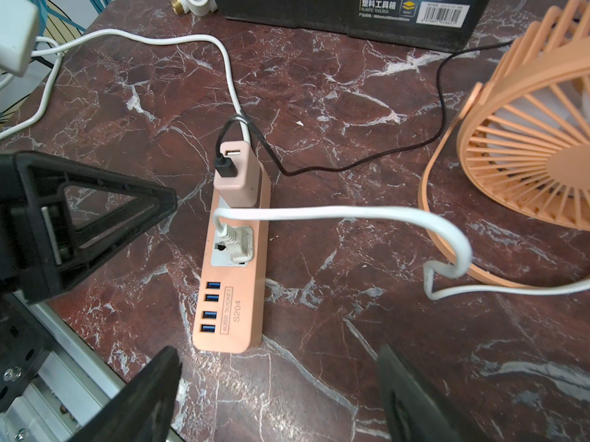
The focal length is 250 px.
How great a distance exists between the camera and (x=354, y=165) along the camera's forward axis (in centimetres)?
25.3

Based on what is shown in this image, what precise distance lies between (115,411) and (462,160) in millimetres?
231

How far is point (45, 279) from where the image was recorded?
11.5 centimetres

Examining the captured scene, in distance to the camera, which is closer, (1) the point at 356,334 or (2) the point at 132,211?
(2) the point at 132,211

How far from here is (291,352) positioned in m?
0.209

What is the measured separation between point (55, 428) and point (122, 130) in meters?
0.315

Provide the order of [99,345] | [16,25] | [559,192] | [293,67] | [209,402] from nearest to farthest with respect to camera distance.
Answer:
[16,25], [559,192], [209,402], [99,345], [293,67]

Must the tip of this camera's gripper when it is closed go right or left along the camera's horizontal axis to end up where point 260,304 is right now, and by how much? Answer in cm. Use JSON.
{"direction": "left", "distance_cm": 2.4}

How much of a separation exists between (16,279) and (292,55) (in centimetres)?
33.7

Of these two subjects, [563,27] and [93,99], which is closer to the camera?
[563,27]

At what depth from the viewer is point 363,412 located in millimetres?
190

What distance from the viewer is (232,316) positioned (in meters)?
0.195

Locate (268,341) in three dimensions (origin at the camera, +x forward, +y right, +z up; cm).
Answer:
(21.4, -2.4, -9.7)

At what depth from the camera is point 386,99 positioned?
27.8cm

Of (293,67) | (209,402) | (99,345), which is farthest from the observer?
(293,67)

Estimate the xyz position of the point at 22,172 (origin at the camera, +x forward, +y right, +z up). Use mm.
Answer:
(104, -125, 21)

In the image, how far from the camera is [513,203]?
203 mm

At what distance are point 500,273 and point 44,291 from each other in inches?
11.85

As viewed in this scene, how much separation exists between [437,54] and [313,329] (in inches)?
11.99

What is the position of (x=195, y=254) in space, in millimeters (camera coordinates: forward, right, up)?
(250, -103, -32)

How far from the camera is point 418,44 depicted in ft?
0.932

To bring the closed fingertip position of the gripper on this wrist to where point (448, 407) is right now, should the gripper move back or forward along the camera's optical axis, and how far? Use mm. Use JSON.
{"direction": "back", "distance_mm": 27}

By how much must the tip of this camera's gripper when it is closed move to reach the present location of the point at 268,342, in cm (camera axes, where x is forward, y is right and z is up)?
(11.8, -1.7, -4.8)

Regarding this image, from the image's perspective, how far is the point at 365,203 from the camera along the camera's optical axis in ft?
0.796

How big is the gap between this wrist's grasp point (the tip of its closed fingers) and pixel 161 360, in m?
0.042

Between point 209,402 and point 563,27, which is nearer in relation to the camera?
point 563,27

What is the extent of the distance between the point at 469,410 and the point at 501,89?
0.194m
